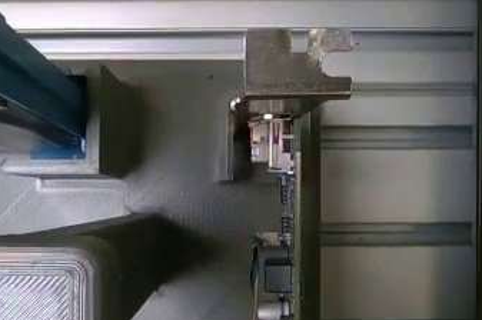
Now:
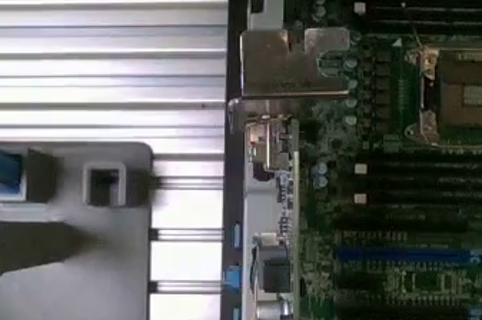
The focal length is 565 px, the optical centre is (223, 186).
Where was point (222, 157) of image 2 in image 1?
[452, 91]
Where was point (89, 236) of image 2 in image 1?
[209, 240]
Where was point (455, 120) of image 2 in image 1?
out of view
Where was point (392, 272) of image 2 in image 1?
out of view
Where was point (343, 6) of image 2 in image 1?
out of view
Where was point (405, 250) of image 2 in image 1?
out of view
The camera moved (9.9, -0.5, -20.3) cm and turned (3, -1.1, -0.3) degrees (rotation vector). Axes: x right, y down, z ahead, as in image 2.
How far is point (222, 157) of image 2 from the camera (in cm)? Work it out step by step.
Match in image 1: (452, 91)
Lens distortion: small
Without the rotation = (452, 91) rotated by (-3, 1.1, 0.3) degrees = (463, 122)
Shift in x = 463 - 222 = 241 px
Pixels from centre = 463 - 223 = 240 px
Depth = (focal length * move right - pixels from centre * move ahead) / shift = (565 * 9.9 - 240 * (-20.3)) / 241 = (5593.5 - (-4872)) / 241 = 10465.5 / 241 = 43.4 cm
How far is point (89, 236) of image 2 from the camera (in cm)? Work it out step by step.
Match in image 1: (209, 240)
Lens distortion: small
Without the rotation = (209, 240) rotated by (-3, 1.1, 0.3) degrees = (219, 270)
Shift in x = 219 - 89 = 130 px
Pixels from centre = 219 - 223 = -4 px
Depth = (focal length * move right - pixels from centre * move ahead) / shift = (565 * 9.9 - (-4) * (-20.3)) / 130 = (5593.5 - 81.2) / 130 = 5512.3 / 130 = 42.4 cm
